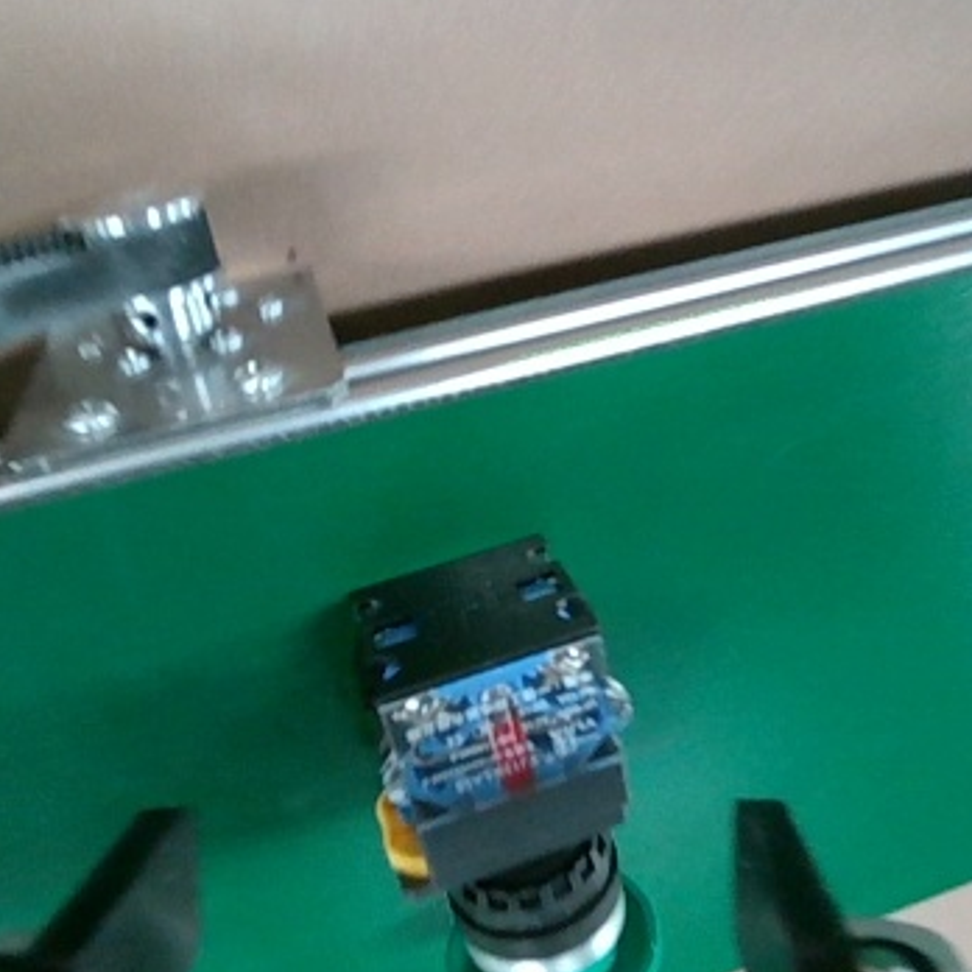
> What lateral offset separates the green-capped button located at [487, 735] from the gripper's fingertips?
Approximately 3 mm right.
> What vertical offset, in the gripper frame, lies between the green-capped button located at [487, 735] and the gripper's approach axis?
19 mm up in the tool frame.
